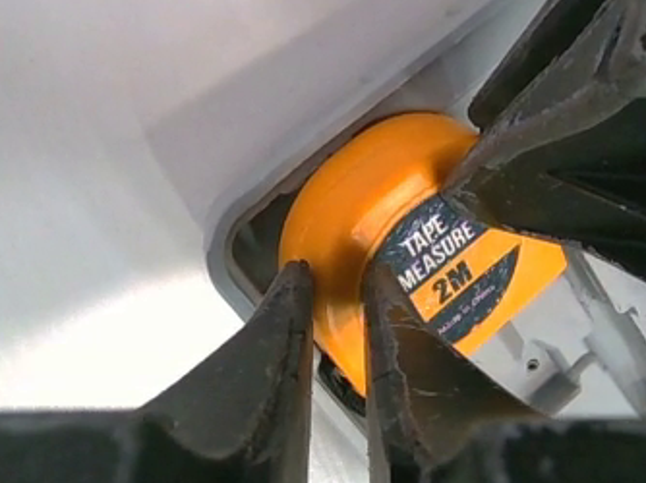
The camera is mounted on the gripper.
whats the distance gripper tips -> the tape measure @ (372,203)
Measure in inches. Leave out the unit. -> 0.7
